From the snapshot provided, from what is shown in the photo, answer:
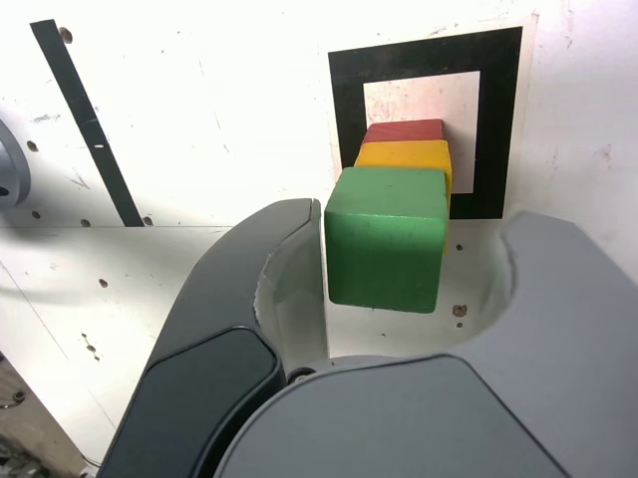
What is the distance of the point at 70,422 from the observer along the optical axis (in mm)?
558

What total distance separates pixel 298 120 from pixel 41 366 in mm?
482

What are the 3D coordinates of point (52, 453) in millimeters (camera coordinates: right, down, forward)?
(-1612, 1309, 2357)

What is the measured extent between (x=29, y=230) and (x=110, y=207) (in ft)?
0.345

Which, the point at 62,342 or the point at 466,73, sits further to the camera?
the point at 62,342

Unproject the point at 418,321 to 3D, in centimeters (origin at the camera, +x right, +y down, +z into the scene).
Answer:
(7.9, 6.3, 30.2)

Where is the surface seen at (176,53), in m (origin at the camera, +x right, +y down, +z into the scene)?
(-0.084, -0.113, 0.234)

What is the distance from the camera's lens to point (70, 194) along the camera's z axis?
31.7cm

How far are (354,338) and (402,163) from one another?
202 mm

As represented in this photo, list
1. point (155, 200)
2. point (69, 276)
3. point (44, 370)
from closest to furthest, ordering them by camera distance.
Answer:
point (155, 200), point (69, 276), point (44, 370)

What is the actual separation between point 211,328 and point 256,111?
0.193 m

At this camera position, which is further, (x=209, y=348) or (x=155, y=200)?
(x=155, y=200)

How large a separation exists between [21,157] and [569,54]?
37.6 centimetres

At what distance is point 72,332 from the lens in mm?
428

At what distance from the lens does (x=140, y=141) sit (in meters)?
0.274

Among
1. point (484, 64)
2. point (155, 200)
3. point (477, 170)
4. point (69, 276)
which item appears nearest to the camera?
point (484, 64)

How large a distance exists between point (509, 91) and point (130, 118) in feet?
0.782

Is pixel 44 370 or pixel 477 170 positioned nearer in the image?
pixel 477 170

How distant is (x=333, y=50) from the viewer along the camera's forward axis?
21.2 centimetres

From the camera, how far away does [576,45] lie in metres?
0.185

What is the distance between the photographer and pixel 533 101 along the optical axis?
202 millimetres

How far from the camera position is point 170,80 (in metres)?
0.244

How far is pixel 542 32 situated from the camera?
0.186m
